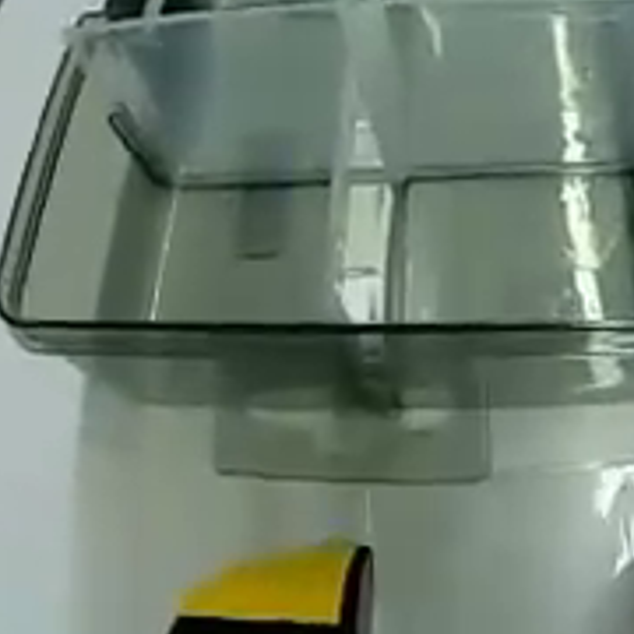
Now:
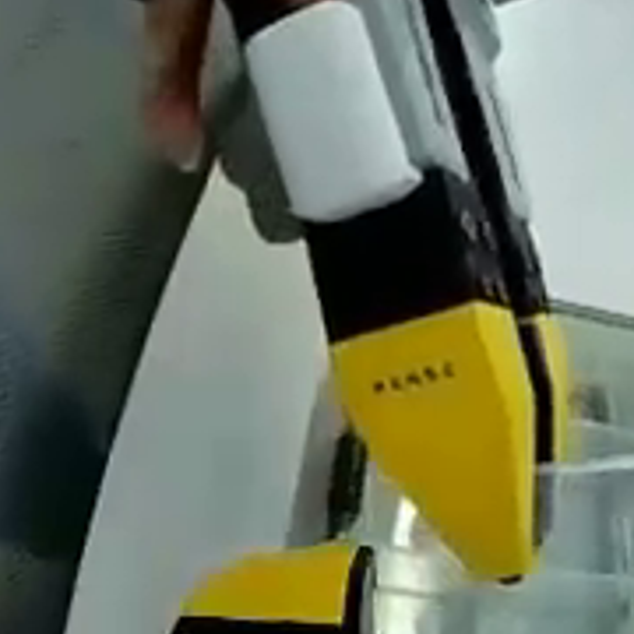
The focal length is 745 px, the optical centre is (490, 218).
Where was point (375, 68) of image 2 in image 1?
out of view
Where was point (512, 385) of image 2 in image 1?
moved
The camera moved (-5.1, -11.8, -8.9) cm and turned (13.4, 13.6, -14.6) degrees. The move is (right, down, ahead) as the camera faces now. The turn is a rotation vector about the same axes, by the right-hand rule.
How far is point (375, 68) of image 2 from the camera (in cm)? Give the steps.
Same point in image 1: out of view, so can't triangulate
Depth ≈ 11.3 cm
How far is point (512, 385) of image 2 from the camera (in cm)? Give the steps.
Same point in image 1: it moved, so can't triangulate
Depth ≈ 11.8 cm
